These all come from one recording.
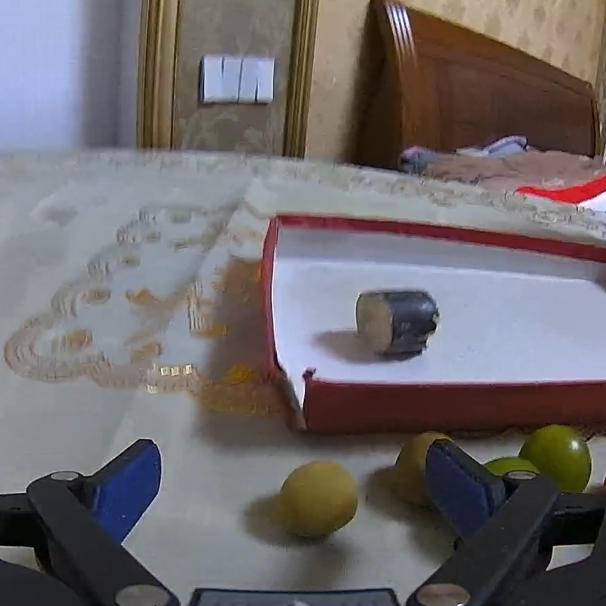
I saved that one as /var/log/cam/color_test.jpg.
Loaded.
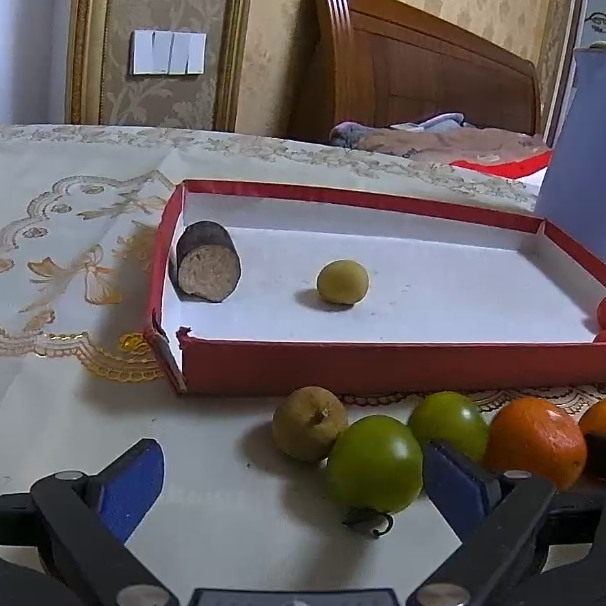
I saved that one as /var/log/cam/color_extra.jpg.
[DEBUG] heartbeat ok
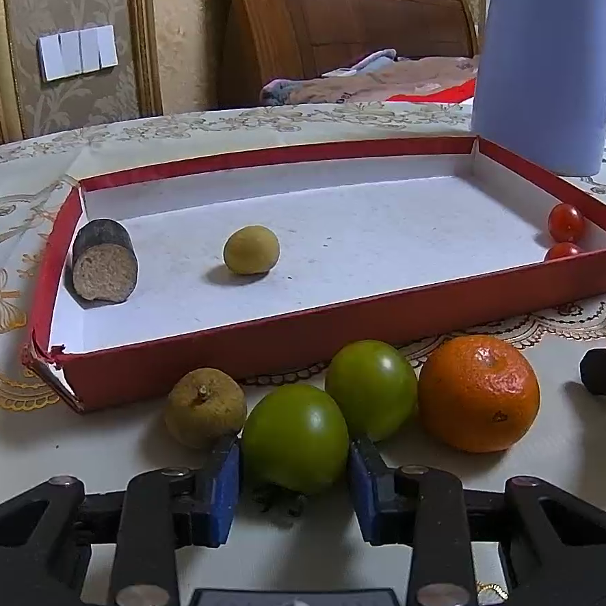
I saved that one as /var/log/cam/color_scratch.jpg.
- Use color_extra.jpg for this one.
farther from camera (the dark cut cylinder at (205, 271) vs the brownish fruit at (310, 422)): The dark cut cylinder
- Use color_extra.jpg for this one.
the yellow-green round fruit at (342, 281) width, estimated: 31 mm
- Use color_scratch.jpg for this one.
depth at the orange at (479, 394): 158 mm
